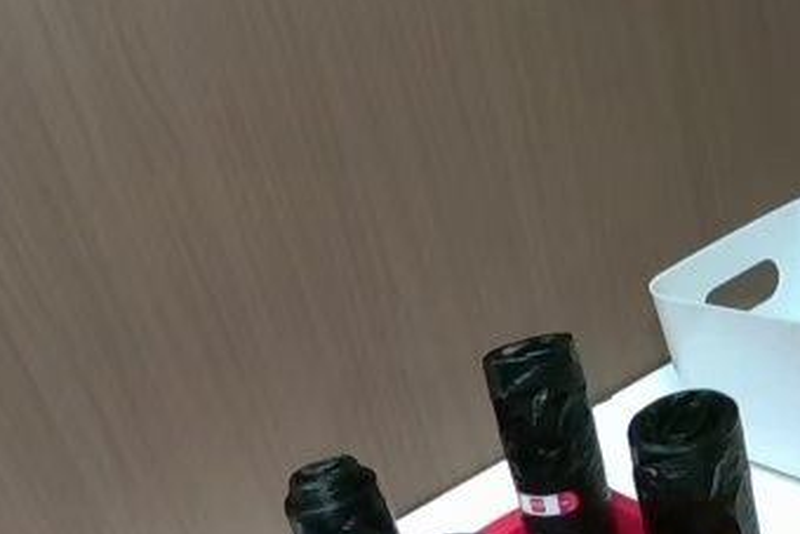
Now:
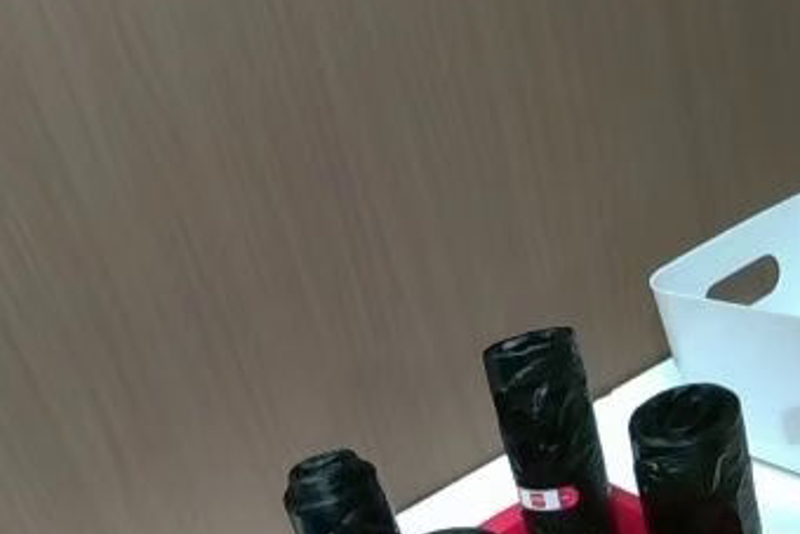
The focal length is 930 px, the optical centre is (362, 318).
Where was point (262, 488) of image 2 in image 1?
[262, 492]
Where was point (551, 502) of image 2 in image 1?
[551, 507]
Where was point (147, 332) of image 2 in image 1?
[148, 337]
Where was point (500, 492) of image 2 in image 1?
[500, 497]
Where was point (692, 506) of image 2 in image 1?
[692, 512]
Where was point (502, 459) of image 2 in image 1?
[502, 465]
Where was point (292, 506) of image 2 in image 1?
[293, 512]
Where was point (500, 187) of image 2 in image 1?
[499, 192]
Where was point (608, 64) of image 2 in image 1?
[607, 70]
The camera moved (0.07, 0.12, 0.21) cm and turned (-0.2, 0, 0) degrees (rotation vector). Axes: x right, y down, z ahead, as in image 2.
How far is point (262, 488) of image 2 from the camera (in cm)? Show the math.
In image 1: (262, 492)
Lens distortion: small
With the camera's turn undone = (262, 492) rotated by (0.2, 0, 0) degrees = (262, 489)
Parallax in y = 489 − 488 = 1 px, too small to triangulate
Depth by eye ≈ 60.5 cm
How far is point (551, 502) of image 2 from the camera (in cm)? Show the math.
In image 1: (551, 507)
Lens distortion: small
With the camera's turn undone = (551, 507) rotated by (0.2, 0, 0) degrees = (551, 504)
Parallax in y = 504 − 502 = 2 px, too small to triangulate
Depth by eye ≈ 44.5 cm
